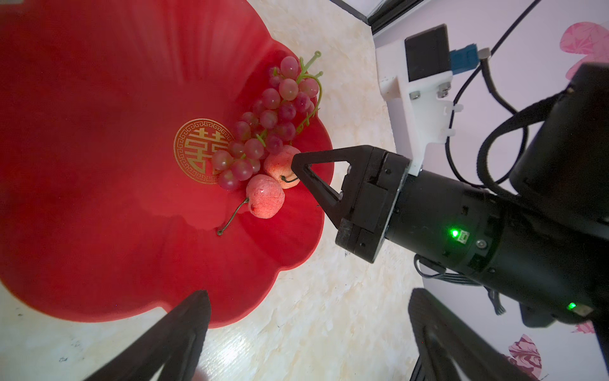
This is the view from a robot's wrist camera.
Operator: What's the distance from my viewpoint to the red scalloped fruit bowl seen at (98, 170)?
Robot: 14.0 cm.
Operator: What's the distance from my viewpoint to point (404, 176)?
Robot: 12.0 cm.
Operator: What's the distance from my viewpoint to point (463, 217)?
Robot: 12.8 cm.
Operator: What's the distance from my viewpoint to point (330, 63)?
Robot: 36.9 cm.
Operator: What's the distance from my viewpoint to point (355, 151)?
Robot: 15.7 cm.
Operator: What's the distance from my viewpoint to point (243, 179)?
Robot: 19.8 cm.
